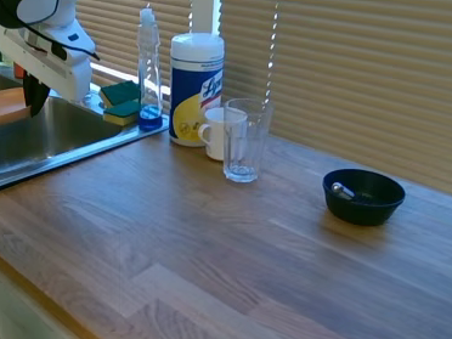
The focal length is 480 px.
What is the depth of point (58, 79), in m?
0.82
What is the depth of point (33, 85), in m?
0.87
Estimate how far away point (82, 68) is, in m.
0.79
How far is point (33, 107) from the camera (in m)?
0.90
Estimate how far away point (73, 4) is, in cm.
74.7
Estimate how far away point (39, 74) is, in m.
0.84
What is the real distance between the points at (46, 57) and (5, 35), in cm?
9.3
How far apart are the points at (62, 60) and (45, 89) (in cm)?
12.0
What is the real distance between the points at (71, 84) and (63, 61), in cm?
4.5
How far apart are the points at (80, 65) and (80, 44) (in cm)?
3.2
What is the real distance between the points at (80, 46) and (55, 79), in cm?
8.0
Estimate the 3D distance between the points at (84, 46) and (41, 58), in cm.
8.7
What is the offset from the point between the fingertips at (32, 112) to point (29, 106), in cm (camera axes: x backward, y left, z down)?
2.1, -0.1, -0.7
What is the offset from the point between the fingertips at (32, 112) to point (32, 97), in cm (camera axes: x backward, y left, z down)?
3.8, -1.0, -1.9
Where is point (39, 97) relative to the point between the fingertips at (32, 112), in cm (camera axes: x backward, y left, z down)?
4.5, -2.6, -1.7
